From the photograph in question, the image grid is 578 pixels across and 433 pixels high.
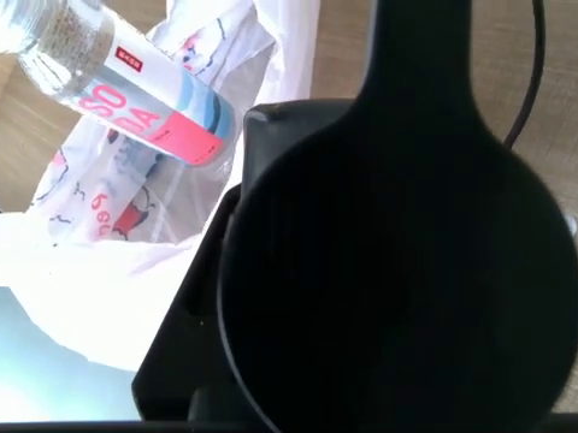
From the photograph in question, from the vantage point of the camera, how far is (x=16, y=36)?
6.46 inches

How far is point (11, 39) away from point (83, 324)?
0.563 feet

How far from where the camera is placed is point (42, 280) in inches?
10.15

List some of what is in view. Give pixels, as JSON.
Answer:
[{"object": "bottle", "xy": [101, 83]}]

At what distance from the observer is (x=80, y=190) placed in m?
0.344

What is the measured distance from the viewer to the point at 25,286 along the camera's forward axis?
26.5 cm

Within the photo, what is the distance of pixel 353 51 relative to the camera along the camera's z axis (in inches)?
10.13

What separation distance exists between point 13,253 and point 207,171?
0.506ft

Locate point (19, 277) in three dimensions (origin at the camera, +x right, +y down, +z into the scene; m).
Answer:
(-0.186, 0.042, 0.265)

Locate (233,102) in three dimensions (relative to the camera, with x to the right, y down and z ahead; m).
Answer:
(-0.049, -0.100, 0.339)

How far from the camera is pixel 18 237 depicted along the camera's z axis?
0.283 metres

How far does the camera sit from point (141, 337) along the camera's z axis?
0.262 metres

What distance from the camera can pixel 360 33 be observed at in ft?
0.844
